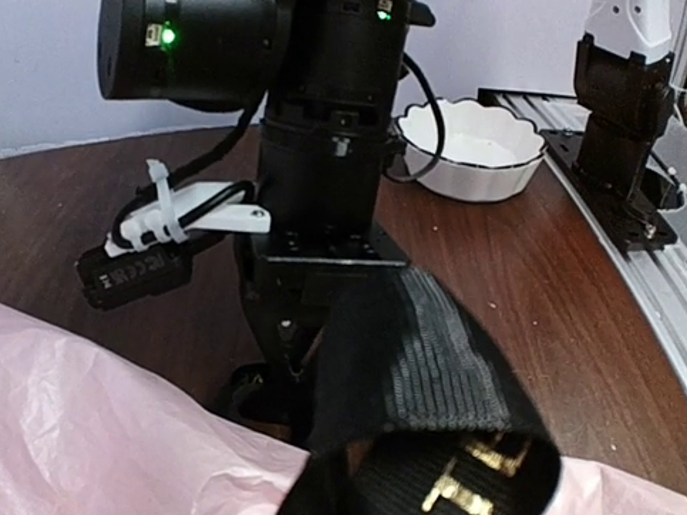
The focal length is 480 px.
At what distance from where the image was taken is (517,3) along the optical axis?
1.687ft

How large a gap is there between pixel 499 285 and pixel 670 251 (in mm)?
181

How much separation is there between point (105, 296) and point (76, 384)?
0.139ft

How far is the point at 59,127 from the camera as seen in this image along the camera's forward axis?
0.569 m

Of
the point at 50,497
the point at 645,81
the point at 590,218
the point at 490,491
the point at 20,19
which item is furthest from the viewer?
the point at 20,19

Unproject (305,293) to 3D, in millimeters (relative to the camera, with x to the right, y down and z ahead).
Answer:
(-15, 14, 185)

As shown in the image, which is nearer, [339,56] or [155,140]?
[339,56]

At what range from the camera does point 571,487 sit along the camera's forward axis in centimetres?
15.7

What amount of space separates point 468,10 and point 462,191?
28.0 cm

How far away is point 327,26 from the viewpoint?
0.508 feet

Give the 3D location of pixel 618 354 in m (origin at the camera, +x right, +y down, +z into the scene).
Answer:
(0.184, 0.063, 0.280)

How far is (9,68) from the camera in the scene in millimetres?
503

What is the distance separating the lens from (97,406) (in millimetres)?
165

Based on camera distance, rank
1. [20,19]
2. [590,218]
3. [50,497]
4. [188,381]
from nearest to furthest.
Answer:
[50,497]
[188,381]
[590,218]
[20,19]

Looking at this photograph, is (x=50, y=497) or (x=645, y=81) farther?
(x=645, y=81)

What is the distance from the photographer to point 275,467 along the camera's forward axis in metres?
0.164

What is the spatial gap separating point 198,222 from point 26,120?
0.563m

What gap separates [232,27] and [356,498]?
5.36 inches

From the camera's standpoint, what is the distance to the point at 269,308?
19.1 centimetres

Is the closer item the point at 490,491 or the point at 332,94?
the point at 490,491

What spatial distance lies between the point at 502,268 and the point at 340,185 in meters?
0.203

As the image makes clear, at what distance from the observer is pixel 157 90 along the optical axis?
139 mm

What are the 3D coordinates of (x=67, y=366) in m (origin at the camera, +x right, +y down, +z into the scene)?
(-0.115, 0.045, 0.173)
